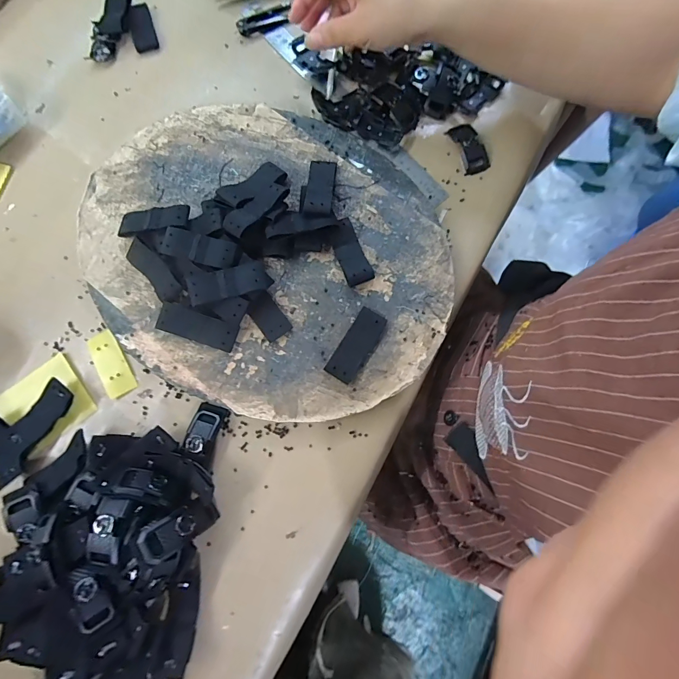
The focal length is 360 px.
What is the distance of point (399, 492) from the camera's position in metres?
0.390

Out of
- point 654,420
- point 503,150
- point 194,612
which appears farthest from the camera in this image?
point 503,150

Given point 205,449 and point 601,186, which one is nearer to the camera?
point 205,449

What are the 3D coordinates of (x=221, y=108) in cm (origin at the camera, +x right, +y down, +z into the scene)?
(-12.1, -23.7, 36.7)

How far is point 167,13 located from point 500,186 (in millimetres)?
430

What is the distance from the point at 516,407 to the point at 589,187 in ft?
4.079

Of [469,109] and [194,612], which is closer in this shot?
[194,612]

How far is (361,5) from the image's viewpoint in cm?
30.4

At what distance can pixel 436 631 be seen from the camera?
932mm

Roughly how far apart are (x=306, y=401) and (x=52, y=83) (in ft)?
1.477

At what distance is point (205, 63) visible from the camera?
1.309ft

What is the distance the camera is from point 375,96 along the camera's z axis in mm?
374

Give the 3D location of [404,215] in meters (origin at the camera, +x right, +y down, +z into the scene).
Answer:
(0.063, -0.119, 0.343)

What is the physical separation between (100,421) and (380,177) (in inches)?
13.59

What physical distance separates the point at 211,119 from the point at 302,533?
406 millimetres

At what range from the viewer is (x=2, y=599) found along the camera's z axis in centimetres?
27.2

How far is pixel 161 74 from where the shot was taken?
39.7 cm

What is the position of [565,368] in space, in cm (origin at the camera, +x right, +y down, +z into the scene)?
(14.0, 1.8, 22.2)

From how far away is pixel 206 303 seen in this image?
303mm

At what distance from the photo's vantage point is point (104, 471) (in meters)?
0.291

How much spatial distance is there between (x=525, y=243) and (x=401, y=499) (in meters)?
0.954

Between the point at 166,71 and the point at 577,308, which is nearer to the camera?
the point at 577,308

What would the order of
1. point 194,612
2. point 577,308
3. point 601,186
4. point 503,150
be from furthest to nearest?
point 601,186
point 503,150
point 194,612
point 577,308
